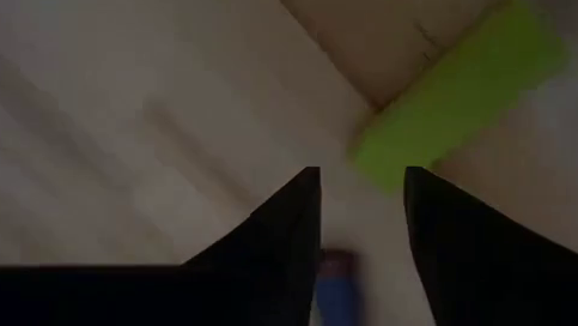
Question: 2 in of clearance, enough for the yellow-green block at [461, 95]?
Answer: Yes

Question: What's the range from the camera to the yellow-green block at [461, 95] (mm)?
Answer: About 121 mm

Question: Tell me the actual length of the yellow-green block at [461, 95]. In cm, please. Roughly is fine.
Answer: About 8 cm

